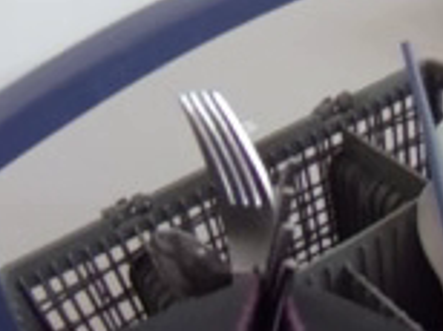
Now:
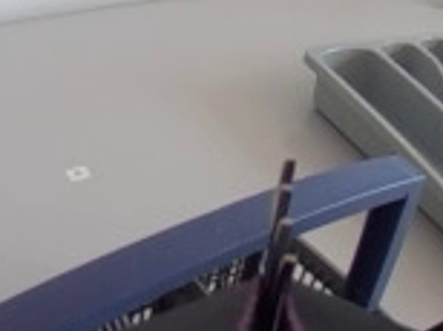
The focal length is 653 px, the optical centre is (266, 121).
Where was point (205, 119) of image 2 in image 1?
[366, 51]
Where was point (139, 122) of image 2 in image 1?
[298, 71]
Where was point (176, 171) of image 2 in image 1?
hidden
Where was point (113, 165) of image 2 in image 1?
[280, 113]
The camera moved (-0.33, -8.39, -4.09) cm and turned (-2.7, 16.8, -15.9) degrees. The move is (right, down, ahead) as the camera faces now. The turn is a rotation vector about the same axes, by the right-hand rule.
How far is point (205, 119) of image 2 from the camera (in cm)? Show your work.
Match in image 1: (366, 51)
Lens distortion: small
Without the rotation = (366, 51) rotated by (2.7, -16.8, 15.9) degrees = (195, 24)
Shift in y = 24 - 119 = -95 px
Pixels from centre = 24 - 121 = -97 px
Depth = (focal length * move down - pixels from centre * move ahead) / shift = (653 * (-8.39) - (-97) * (-4.09)) / (-95) = (-5478.67 - 396.73) / (-95) = -5875.4 / (-95) = 61.8 cm
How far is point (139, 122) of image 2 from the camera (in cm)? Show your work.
Match in image 1: (298, 71)
Lens distortion: small
Without the rotation = (298, 71) rotated by (2.7, -16.8, 15.9) degrees = (123, 22)
Shift in y = 22 - 122 = -100 px
Pixels from centre = 22 - 121 = -99 px
Depth = (focal length * move down - pixels from centre * move ahead) / shift = (653 * (-8.39) - (-99) * (-4.09)) / (-100) = (-5478.67 - 404.91) / (-100) = -5883.58 / (-100) = 58.8 cm
